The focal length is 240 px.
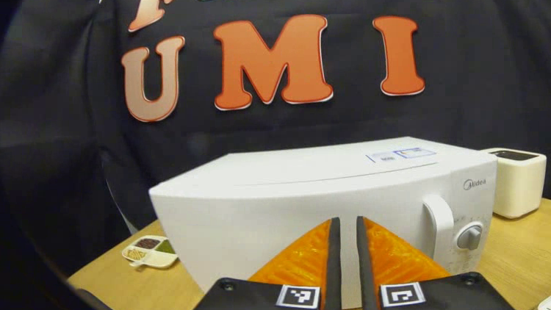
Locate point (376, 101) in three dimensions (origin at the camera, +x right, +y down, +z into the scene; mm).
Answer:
(298, -180, 633)

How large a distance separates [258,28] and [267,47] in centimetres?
8.3

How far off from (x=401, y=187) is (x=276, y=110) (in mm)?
547

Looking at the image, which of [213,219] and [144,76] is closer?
[213,219]

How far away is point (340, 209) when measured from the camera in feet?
0.642

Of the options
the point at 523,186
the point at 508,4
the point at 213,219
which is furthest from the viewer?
the point at 508,4

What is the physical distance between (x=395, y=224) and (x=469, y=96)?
0.704 m

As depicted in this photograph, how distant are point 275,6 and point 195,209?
716 mm

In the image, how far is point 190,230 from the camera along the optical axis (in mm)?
229

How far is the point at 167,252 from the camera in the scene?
0.508 meters

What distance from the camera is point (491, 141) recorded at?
1.883 ft

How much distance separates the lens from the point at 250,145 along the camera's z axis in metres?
0.728

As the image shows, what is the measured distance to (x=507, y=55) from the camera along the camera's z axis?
465 millimetres

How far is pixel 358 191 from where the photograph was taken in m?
0.192

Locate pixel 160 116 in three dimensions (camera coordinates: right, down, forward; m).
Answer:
(-0.406, -0.128, 0.741)

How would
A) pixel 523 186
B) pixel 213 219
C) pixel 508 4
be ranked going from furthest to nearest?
1. pixel 508 4
2. pixel 523 186
3. pixel 213 219

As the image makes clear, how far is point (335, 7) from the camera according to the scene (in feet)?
1.942

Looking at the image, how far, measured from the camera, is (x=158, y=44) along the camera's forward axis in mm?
686

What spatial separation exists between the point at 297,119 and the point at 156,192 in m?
0.524

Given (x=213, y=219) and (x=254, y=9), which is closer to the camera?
(x=213, y=219)

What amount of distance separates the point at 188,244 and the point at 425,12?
949 millimetres

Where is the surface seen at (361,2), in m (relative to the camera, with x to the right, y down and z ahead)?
(0.255, -0.564, 0.576)
